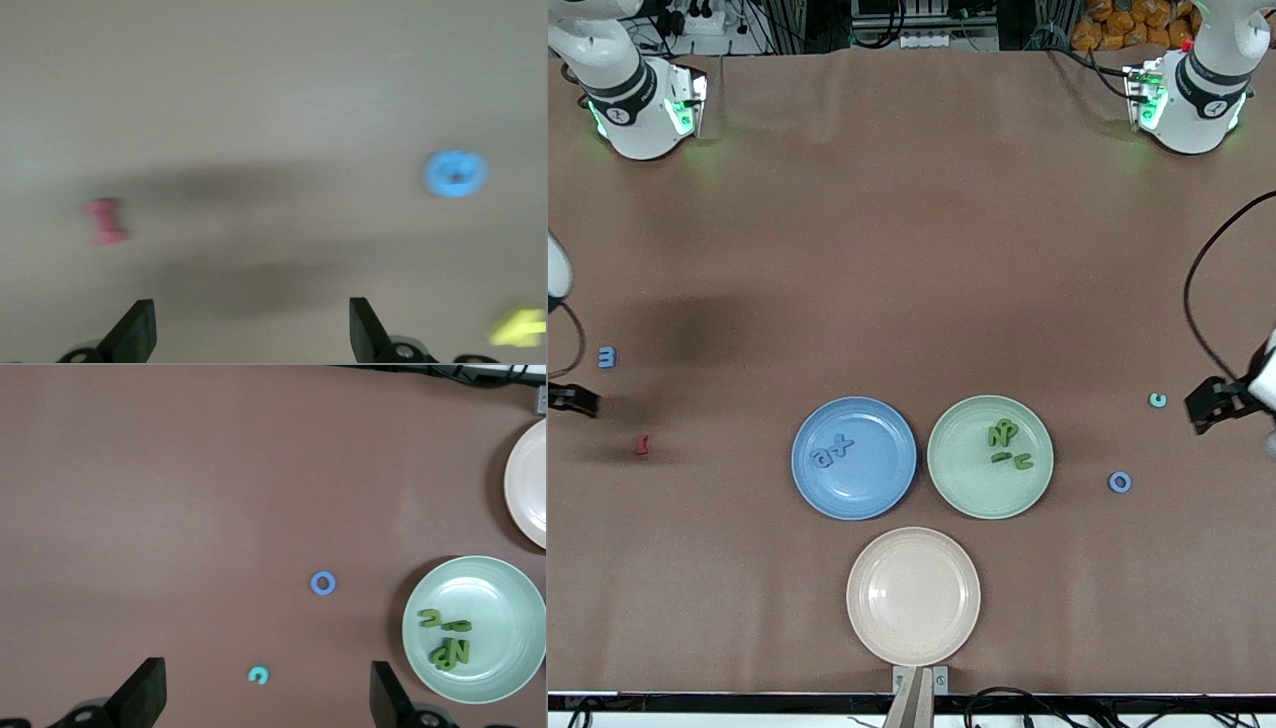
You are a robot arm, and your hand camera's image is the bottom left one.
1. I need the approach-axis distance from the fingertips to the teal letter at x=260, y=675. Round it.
31 centimeters in the pointing direction.
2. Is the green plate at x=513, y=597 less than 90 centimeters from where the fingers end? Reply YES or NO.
YES
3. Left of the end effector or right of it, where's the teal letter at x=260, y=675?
Going by the photo, left.
